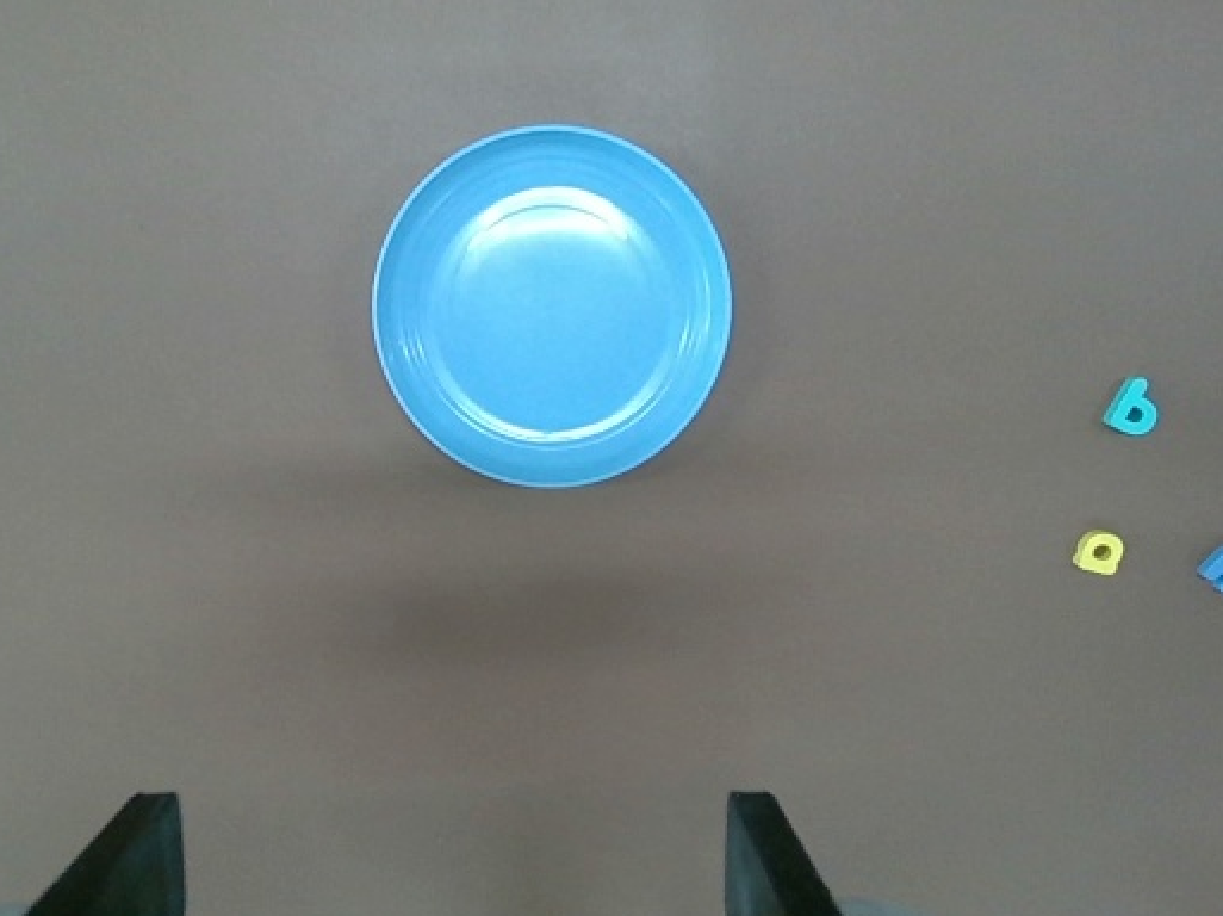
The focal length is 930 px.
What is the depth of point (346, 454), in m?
0.552
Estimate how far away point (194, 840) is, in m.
0.610
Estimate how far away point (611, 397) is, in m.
0.535
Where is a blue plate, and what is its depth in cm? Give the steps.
Location: (551, 280)
Endpoints: (551, 127), (551, 485)
Size in pixels = 485 − 127 = 358 px
True size ≈ 19.7 cm
Distance from the camera = focal length × true size ÷ size in pixels = 930 × 19.7 ÷ 358 = 51.2 cm
